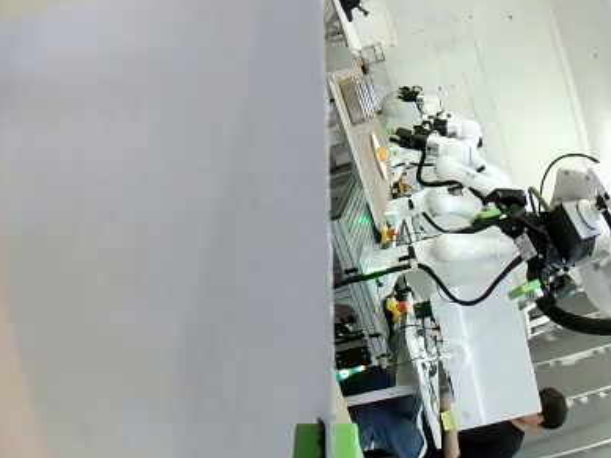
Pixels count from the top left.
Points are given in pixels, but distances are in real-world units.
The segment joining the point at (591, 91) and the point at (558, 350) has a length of 8.6 feet.
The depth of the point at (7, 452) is 0.9 feet.
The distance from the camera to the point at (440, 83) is 16.8 feet.
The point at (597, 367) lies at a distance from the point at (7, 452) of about 18.5 feet.
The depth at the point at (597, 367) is 16.1 feet.
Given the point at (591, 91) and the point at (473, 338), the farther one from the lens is the point at (591, 91).
